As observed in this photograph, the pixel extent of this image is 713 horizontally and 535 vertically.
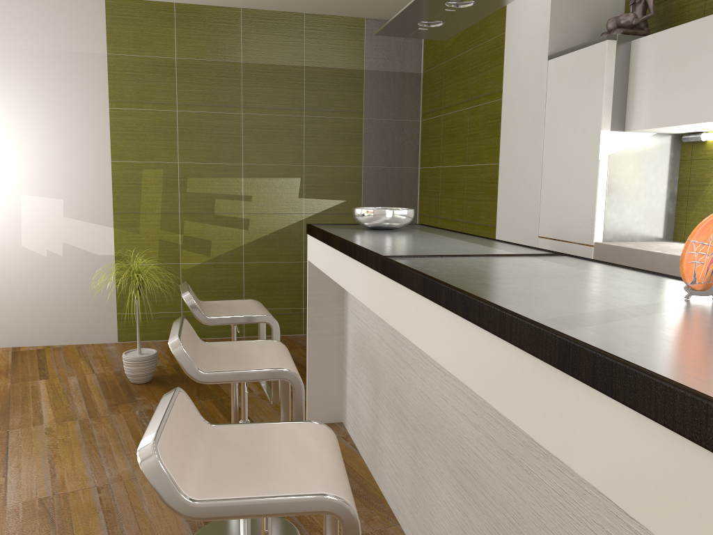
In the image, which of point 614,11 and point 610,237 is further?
point 614,11

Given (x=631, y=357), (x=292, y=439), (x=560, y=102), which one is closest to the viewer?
(x=631, y=357)

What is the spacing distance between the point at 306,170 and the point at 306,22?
4.00 feet

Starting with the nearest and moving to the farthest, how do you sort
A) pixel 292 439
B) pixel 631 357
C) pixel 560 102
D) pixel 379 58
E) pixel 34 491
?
pixel 631 357 → pixel 292 439 → pixel 34 491 → pixel 560 102 → pixel 379 58

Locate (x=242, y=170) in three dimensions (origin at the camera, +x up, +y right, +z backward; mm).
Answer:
(820, -961, -5212)

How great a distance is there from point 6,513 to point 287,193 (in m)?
3.35

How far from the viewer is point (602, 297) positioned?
1314 mm

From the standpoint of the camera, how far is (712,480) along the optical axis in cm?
67

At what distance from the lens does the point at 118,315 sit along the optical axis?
16.9ft

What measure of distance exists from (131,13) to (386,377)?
3.81 m

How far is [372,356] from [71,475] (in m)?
1.49

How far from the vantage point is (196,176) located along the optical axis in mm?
5128

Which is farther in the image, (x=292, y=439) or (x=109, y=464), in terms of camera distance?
(x=109, y=464)

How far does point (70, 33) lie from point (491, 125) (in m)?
3.29

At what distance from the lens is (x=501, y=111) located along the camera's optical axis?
4021 millimetres

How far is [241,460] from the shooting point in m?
1.38

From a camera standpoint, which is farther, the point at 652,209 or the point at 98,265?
the point at 98,265

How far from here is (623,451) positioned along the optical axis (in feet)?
2.68

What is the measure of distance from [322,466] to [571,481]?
0.53 m

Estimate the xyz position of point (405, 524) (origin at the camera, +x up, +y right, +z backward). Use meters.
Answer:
(-1.00, 0.19, -2.42)

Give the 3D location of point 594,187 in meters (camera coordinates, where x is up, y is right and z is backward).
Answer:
(0.40, 1.19, -3.07)

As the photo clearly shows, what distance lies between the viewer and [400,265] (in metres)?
1.74

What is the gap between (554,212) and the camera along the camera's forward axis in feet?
11.3
